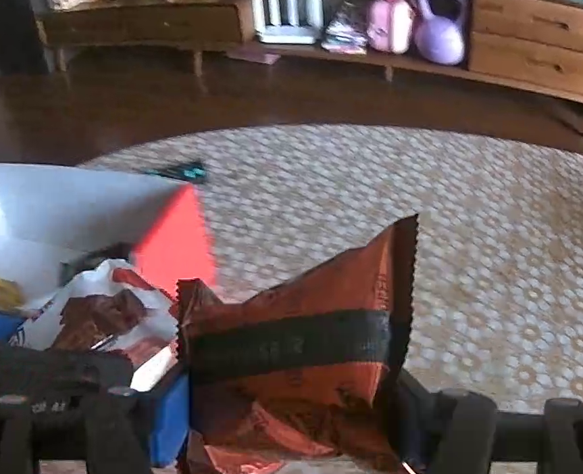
depth to the surface at (236, 168): 0.608 meters
depth of the red box at (173, 232): 0.382 meters
real distance the red box at (173, 232) to the crumpled red-brown snack bag at (301, 333): 0.279 meters
3D dist the surface at (537, 61) to the surface at (71, 120): 1.766 meters
